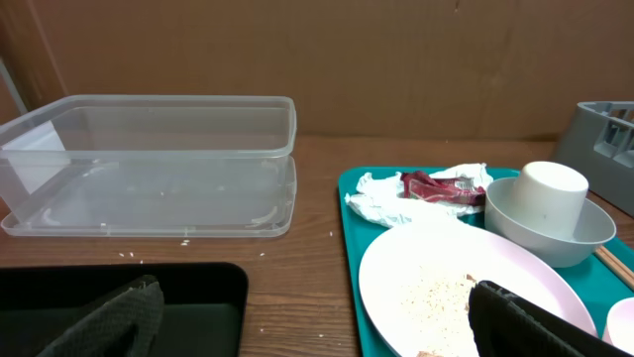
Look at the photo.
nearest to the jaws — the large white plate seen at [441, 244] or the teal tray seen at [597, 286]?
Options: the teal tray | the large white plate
the large white plate
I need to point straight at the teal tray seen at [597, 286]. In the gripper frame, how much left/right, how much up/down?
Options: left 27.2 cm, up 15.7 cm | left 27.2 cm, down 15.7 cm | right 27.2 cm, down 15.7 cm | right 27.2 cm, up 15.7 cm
right 27.2 cm, down 15.7 cm
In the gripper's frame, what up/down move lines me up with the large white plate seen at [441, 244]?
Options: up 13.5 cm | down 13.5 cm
down 13.5 cm
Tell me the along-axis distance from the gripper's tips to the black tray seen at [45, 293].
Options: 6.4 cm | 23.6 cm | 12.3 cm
12.3 cm
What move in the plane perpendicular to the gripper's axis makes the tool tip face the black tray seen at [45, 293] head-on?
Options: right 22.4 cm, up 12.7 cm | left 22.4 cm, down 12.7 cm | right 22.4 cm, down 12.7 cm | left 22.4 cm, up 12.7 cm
left 22.4 cm, down 12.7 cm
